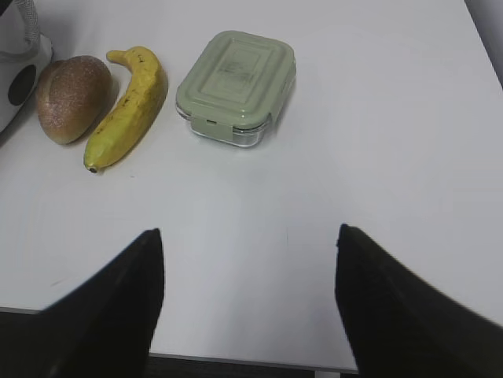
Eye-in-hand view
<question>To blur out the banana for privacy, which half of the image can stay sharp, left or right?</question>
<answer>right</answer>
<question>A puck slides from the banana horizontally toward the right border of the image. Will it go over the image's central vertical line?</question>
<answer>yes</answer>
